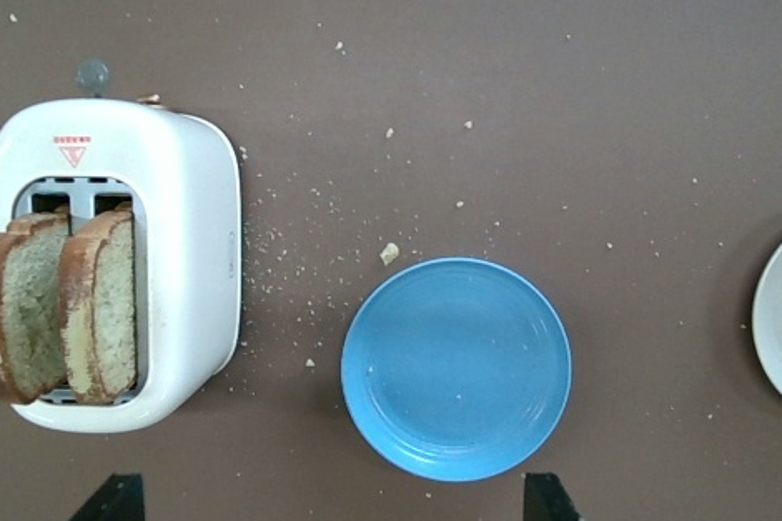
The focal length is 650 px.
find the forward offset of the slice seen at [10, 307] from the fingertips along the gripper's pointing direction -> about 19.1 cm
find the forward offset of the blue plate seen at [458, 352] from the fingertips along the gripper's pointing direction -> about 40.1 cm
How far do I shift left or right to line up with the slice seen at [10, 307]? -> left by 19.2 cm
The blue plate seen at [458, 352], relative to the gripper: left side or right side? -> right
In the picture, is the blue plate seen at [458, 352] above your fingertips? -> yes
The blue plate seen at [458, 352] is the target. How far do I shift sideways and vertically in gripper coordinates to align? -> right by 8.2 cm; down by 6.9 cm
